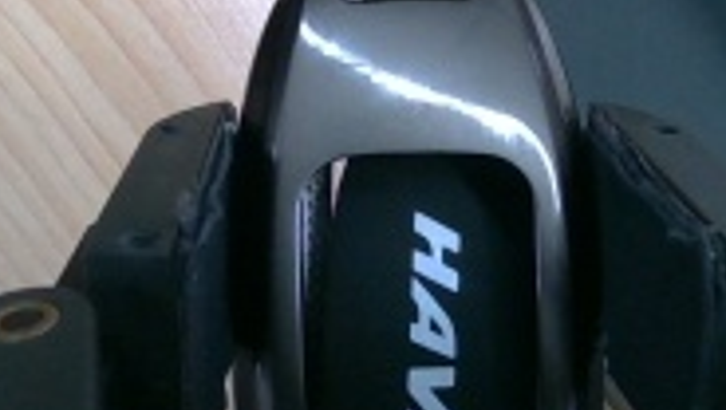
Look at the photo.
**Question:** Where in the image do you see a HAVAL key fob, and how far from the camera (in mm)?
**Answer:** <412, 301>, 83 millimeters

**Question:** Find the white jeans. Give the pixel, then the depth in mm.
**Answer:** not in this picture

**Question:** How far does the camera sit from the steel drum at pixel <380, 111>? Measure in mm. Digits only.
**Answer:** not in frame

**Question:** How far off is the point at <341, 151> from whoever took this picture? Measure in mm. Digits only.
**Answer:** 81

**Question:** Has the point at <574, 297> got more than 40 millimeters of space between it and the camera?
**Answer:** yes

